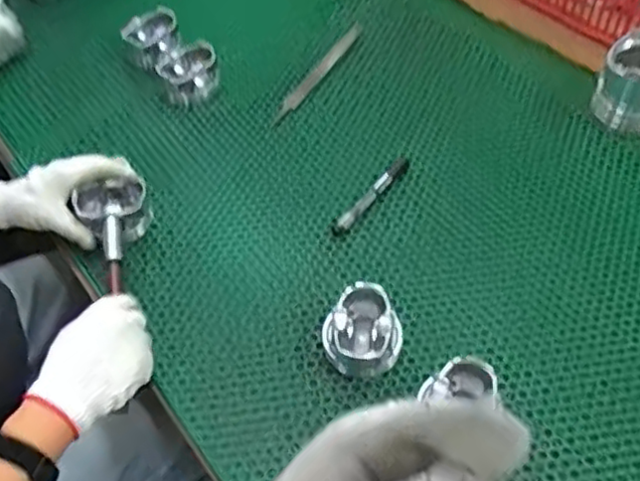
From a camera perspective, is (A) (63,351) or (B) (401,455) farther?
(A) (63,351)

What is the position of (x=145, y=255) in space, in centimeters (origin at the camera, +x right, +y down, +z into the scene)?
(-19.8, 1.8, 75.9)

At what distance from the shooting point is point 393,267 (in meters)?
0.750

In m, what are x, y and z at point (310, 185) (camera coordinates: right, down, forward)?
(-0.012, -0.068, 0.823)

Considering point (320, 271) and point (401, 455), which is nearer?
point (401, 455)

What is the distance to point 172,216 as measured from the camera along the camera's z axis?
2.631 ft

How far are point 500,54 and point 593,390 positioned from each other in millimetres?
512

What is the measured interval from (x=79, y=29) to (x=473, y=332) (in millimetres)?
791

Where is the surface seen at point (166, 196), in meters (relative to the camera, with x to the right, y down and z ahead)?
(-0.190, -0.055, 0.826)

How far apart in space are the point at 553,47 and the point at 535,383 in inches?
21.18

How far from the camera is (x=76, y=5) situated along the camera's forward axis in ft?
3.481

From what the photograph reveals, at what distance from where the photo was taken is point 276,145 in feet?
2.859

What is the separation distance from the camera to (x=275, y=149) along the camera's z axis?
34.27 inches

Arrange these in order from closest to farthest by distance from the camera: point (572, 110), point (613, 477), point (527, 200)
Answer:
point (613, 477), point (527, 200), point (572, 110)

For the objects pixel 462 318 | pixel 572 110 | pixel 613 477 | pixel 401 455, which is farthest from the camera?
pixel 572 110

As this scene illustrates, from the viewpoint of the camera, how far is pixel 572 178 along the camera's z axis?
0.814 metres

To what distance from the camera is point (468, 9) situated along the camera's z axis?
1.032 m

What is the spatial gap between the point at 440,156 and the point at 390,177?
0.271 feet

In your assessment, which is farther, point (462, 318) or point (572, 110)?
point (572, 110)

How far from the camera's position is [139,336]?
63.8cm

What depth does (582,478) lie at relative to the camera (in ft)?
1.987

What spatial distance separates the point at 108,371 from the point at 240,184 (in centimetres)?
31.8

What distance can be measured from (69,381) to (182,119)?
41.1 cm
